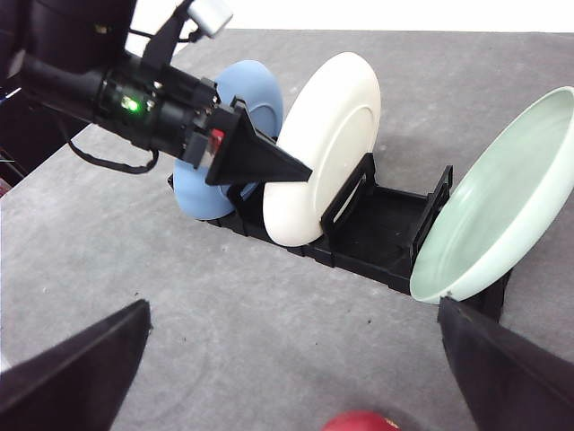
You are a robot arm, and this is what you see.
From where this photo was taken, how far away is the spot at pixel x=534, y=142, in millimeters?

350 millimeters

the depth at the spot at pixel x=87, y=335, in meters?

0.088 meters

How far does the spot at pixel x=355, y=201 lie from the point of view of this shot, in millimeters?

477 millimeters

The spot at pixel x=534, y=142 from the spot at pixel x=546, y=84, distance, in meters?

0.253 meters

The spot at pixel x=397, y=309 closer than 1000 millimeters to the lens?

yes

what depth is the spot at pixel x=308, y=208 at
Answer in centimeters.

38.1 centimeters

